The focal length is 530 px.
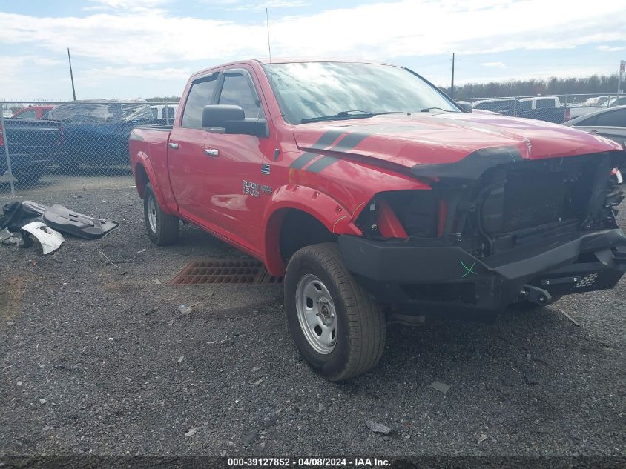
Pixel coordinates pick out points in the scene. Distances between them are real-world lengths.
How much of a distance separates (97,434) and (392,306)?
5.46 ft

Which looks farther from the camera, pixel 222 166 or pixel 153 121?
pixel 153 121

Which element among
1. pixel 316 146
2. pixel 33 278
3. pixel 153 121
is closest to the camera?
pixel 316 146

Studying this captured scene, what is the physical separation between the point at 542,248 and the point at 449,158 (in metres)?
0.82

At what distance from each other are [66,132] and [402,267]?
11.3 metres

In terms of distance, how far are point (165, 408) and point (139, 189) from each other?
4.05 m

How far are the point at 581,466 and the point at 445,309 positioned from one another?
2.99 feet

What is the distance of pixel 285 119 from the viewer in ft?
11.7

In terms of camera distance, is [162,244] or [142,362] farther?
[162,244]

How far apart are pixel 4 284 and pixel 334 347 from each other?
3.61 metres

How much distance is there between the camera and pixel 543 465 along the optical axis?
2.40m

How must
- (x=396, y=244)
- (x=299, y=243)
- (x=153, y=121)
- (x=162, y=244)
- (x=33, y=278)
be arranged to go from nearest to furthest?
(x=396, y=244), (x=299, y=243), (x=33, y=278), (x=162, y=244), (x=153, y=121)

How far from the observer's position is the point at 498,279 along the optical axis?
258cm

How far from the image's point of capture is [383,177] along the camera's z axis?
265 cm

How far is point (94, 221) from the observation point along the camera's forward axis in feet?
22.9

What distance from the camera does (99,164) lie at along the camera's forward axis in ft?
42.8

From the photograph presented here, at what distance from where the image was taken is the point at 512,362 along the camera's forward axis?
3325mm

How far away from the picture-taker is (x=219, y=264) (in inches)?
221

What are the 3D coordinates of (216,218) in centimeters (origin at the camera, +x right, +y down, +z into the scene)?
(-82, -13, 453)

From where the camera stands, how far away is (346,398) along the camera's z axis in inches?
118

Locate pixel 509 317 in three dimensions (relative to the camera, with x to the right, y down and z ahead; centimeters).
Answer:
(148, 62, 397)

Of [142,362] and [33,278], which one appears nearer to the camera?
[142,362]

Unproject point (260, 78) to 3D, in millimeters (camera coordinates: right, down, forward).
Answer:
(-390, -1167, 3937)
